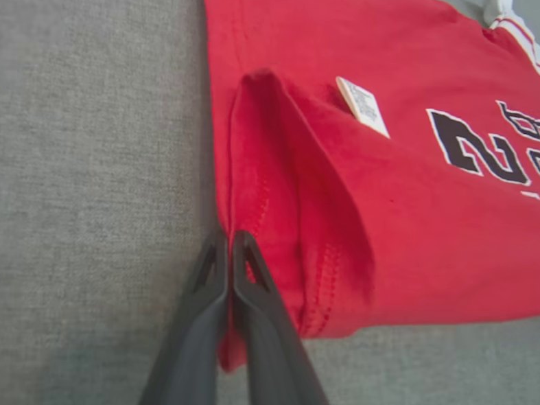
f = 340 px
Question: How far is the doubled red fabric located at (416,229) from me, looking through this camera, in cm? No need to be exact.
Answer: around 16 centimetres

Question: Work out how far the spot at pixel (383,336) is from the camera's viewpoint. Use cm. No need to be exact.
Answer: around 15 centimetres

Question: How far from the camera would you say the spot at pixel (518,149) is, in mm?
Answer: around 243 millimetres

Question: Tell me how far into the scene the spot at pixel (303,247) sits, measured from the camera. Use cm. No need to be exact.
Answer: around 13 centimetres

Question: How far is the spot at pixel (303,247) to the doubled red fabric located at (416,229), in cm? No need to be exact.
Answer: around 6 centimetres

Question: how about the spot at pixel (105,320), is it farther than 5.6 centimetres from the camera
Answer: yes

